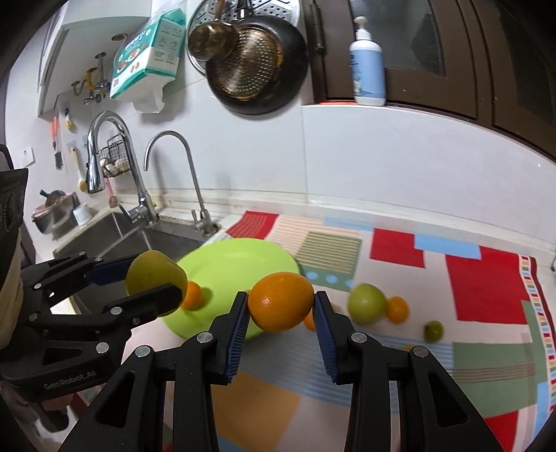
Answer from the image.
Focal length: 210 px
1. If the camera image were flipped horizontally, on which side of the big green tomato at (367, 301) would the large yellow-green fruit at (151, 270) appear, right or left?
Right
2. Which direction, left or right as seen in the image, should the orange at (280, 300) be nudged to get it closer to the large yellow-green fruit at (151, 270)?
Left
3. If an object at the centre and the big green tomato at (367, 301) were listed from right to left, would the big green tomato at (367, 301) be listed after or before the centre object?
Before
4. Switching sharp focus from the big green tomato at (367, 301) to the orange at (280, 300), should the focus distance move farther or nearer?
Nearer
